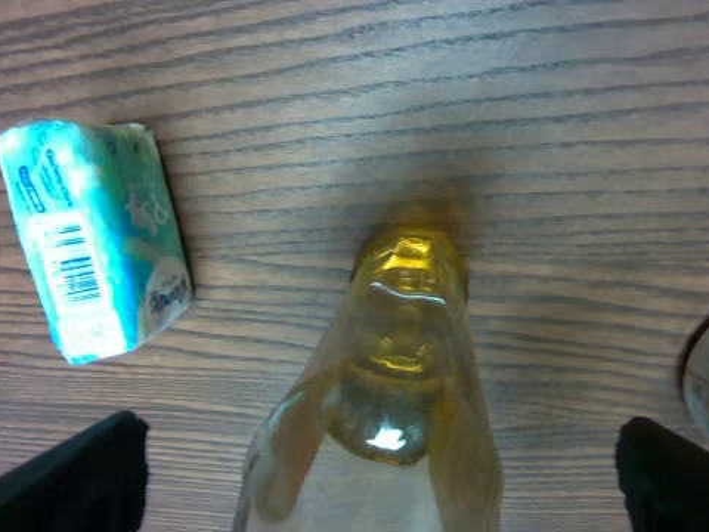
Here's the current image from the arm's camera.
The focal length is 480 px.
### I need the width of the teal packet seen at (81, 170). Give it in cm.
Approx. 5.1 cm.

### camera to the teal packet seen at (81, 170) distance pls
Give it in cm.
Approx. 14.4 cm.

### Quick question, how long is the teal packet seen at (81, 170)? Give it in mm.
Approx. 73 mm.

